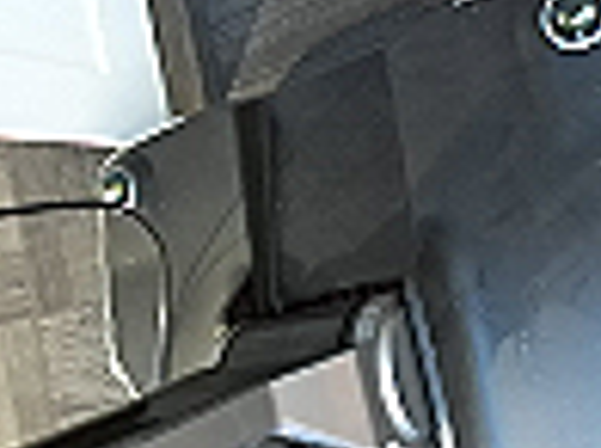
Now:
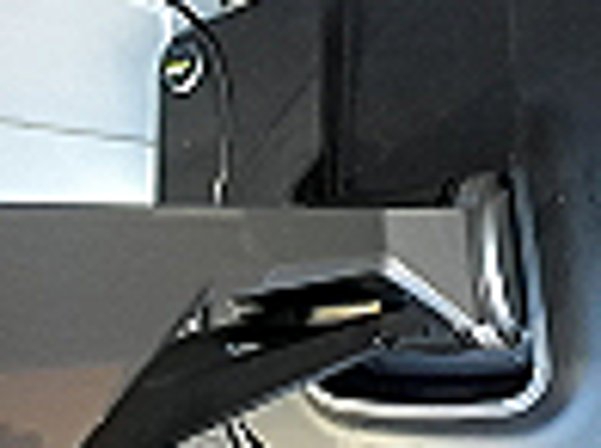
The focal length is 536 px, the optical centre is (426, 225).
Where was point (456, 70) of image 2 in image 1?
[364, 180]
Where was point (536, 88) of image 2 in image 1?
[428, 204]
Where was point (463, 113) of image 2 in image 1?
[373, 221]
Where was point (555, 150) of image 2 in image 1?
[449, 260]
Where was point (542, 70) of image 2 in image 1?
[432, 187]
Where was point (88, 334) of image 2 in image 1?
out of view
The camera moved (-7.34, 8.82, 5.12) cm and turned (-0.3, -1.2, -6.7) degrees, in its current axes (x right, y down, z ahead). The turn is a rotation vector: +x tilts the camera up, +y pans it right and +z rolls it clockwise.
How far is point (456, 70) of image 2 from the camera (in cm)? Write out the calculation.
Match in image 1: (364, 180)
Lens distortion: small
Without the rotation = (364, 180) rotated by (0.3, 1.2, 6.7) degrees = (381, 171)
Parallax in y = 171 - 70 = 101 px
Pixels from centre = 171 - 225 = -54 px
Depth = (focal length * move down - pixels from centre * move ahead) / parallax = (536 * 8.82 - (-54) * 5.12) / 101 = (4727.52 - (-276.48)) / 101 = 5004 / 101 = 49.5 cm
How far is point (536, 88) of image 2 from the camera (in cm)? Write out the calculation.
Match in image 1: (428, 204)
Lens distortion: small
Without the rotation = (428, 204) rotated by (0.3, 1.2, 6.7) degrees = (442, 202)
Parallax in y = 202 - 88 = 114 px
Pixels from centre = 202 - 225 = -23 px
Depth = (focal length * move down - pixels from centre * move ahead) / parallax = (536 * 8.82 - (-23) * 5.12) / 114 = (4727.52 - (-117.76)) / 114 = 4845.28 / 114 = 42.5 cm
